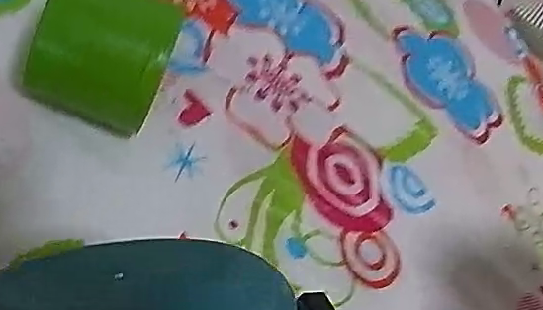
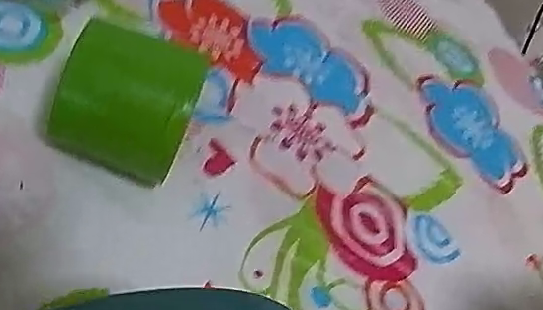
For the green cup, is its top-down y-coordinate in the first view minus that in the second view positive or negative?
negative
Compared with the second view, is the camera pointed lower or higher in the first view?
lower
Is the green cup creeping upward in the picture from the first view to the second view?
no
